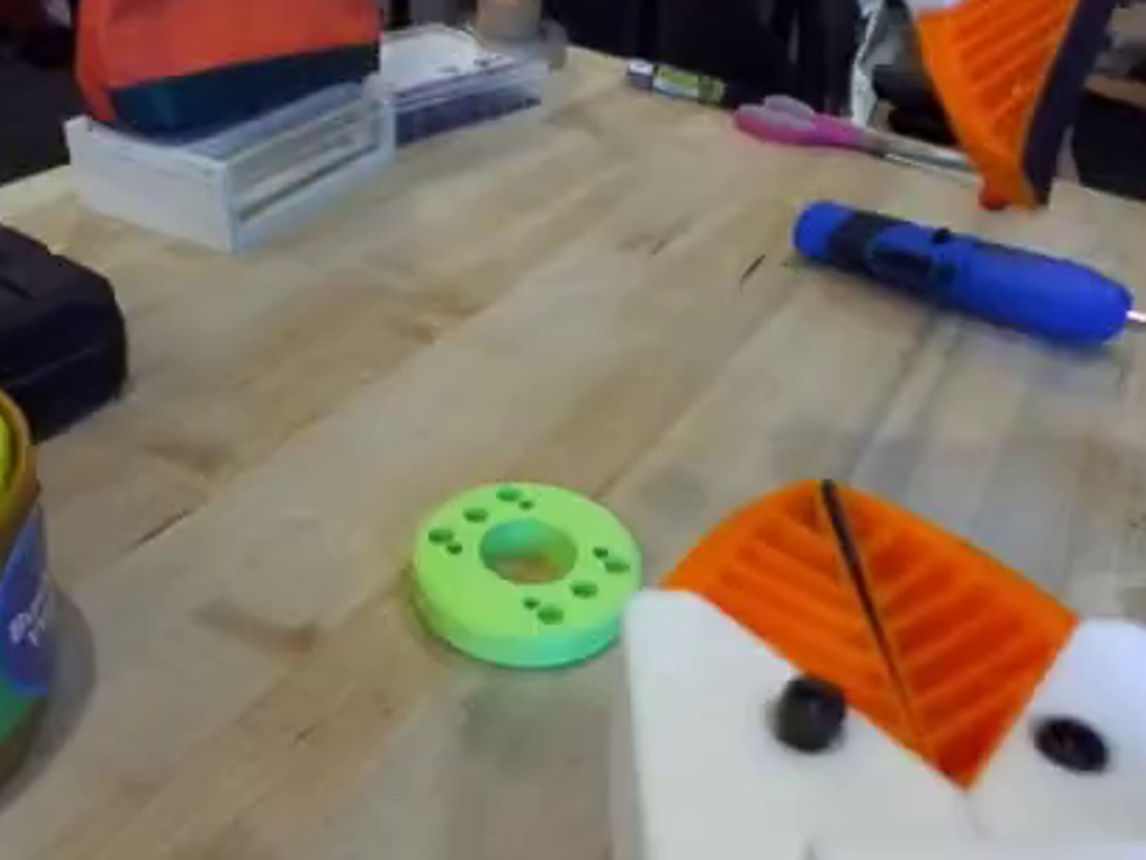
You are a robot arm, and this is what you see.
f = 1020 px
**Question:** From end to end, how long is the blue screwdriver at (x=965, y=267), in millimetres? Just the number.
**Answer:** 202

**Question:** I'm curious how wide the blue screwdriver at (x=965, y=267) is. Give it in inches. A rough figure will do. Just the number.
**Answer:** 2

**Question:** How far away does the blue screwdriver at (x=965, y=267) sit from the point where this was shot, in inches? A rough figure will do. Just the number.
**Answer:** 24

